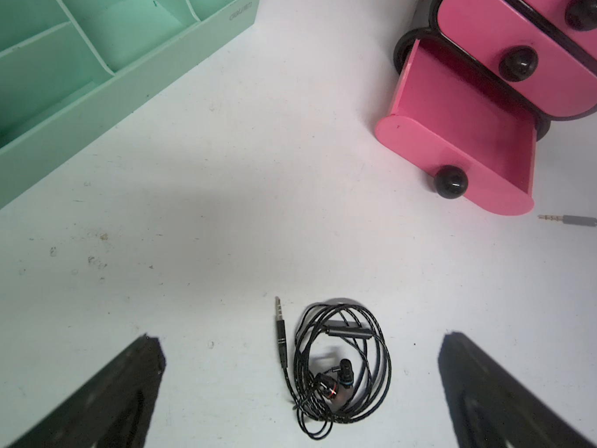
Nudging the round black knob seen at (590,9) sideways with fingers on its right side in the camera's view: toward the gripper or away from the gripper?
Toward the gripper
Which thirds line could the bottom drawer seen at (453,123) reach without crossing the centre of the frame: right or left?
Right
